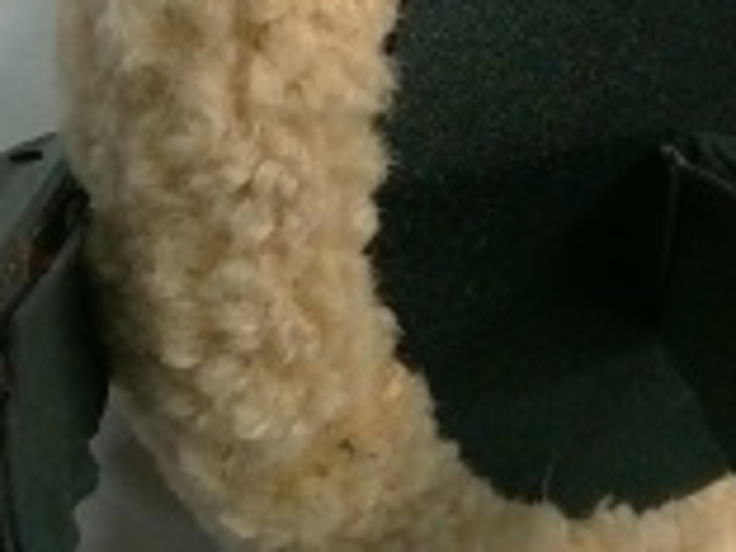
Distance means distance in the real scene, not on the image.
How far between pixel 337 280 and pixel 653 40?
0.124ft

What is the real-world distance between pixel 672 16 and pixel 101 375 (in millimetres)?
59

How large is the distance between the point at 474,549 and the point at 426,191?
36 millimetres

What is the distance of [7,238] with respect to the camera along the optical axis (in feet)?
0.246

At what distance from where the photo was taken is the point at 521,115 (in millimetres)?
86

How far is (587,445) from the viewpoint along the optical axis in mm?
104

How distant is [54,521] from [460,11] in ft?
0.162

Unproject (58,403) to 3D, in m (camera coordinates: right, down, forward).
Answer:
(-0.023, 0.009, 0.077)

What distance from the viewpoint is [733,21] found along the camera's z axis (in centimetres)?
9.7

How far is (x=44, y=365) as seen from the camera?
0.074 metres

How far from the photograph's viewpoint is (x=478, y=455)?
98 mm

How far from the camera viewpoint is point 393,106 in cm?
7.8

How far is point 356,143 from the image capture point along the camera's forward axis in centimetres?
7.4

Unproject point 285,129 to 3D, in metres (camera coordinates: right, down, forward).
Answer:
(-0.006, -0.010, 0.070)

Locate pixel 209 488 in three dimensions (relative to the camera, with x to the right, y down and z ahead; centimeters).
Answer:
(-1.3, 1.7, 8.3)

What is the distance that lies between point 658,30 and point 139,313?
0.170 ft

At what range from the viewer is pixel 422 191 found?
8.3cm
